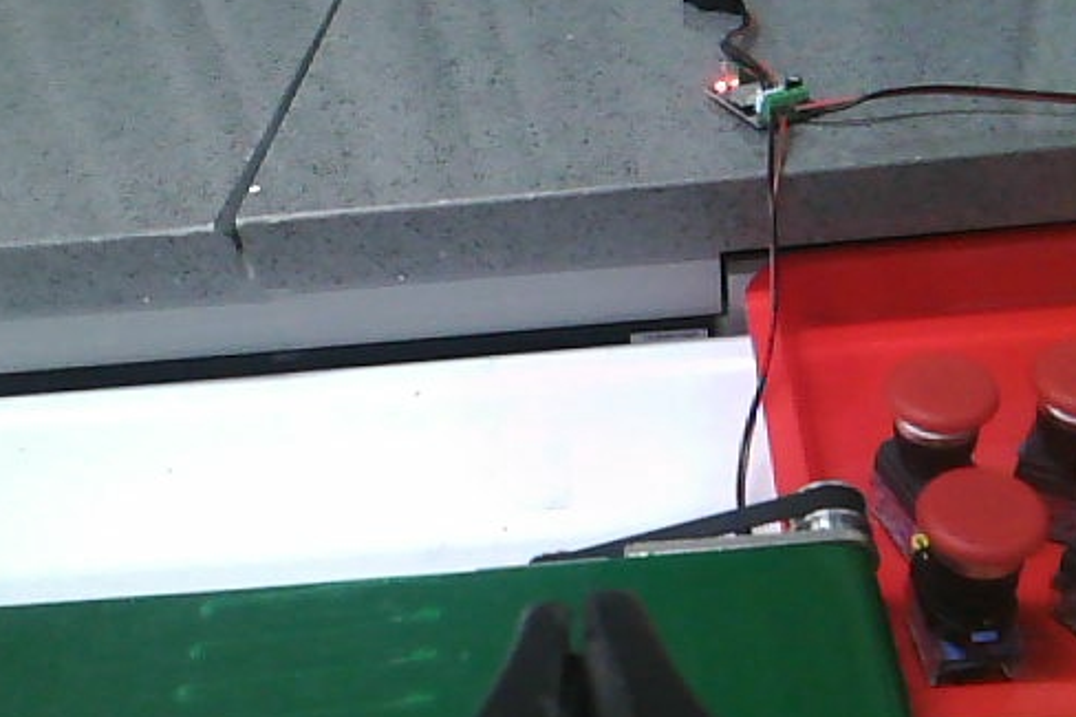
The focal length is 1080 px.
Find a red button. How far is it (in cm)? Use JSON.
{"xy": [982, 521], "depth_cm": 32.8}
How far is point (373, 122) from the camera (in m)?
0.544
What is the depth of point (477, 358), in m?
0.554
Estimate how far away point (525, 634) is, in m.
0.103
